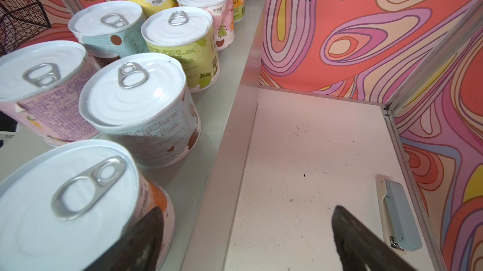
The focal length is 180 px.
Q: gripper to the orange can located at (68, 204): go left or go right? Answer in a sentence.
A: Relative to the gripper, the orange can located at (68, 204) is on the left.
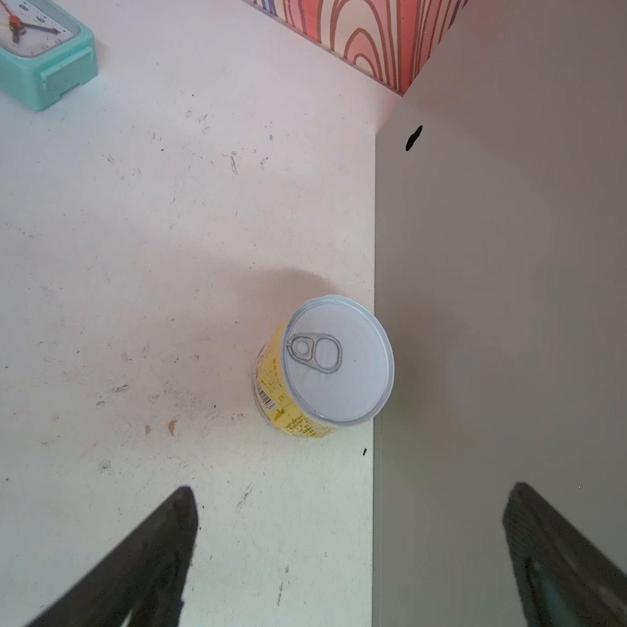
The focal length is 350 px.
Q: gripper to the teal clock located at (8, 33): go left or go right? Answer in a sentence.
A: Relative to the gripper, the teal clock located at (8, 33) is on the left.
